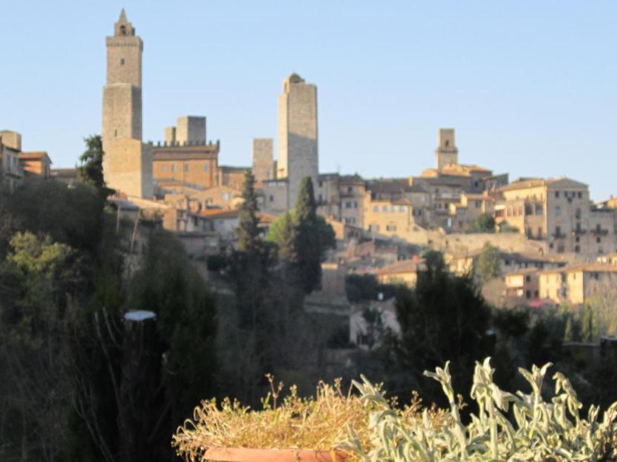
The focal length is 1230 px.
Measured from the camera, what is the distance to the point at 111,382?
10.2 m

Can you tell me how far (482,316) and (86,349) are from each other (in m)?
5.56

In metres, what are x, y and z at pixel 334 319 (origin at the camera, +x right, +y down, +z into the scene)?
(1.33, 4.54, 63.29)

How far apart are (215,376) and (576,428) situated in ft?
27.3

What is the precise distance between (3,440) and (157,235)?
2213 centimetres

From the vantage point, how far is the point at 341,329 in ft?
199

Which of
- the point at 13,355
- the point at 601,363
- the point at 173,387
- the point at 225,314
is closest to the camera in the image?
the point at 173,387

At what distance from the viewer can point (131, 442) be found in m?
9.87

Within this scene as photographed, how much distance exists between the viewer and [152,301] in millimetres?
10818

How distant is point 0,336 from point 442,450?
86.7 feet

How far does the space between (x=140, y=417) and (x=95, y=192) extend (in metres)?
30.3

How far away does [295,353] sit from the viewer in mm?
38626

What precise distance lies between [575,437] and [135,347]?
8.11 m

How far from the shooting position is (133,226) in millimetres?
42931

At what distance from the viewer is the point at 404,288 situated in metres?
17.0

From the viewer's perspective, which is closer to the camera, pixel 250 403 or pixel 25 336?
pixel 250 403

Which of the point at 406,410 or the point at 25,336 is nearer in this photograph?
the point at 406,410

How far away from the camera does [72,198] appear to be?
3882cm

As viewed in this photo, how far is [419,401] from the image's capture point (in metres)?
3.40

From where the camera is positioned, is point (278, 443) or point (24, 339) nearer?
point (278, 443)

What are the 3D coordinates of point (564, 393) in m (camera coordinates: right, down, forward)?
(0.48, 0.31, 2.31)

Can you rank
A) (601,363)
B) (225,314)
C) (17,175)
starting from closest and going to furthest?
(601,363) → (225,314) → (17,175)

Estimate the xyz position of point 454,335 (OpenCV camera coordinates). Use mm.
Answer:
(1684, 1210, 14255)
